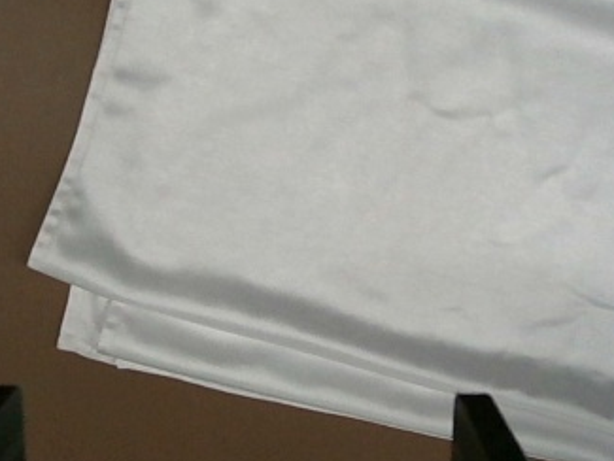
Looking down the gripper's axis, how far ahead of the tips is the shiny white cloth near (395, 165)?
Approximately 37.3cm.
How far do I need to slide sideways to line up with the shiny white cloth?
9.0cm right.
